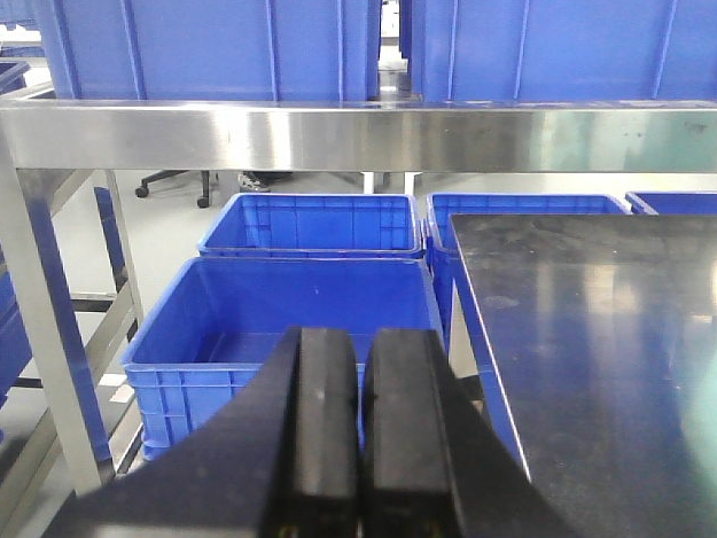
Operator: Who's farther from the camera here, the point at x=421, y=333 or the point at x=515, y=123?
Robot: the point at x=515, y=123
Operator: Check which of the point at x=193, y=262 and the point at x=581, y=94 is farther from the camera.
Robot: the point at x=193, y=262
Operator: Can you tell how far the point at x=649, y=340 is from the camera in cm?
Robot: 37.8 cm
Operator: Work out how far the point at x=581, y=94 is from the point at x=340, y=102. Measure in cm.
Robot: 23.8 cm
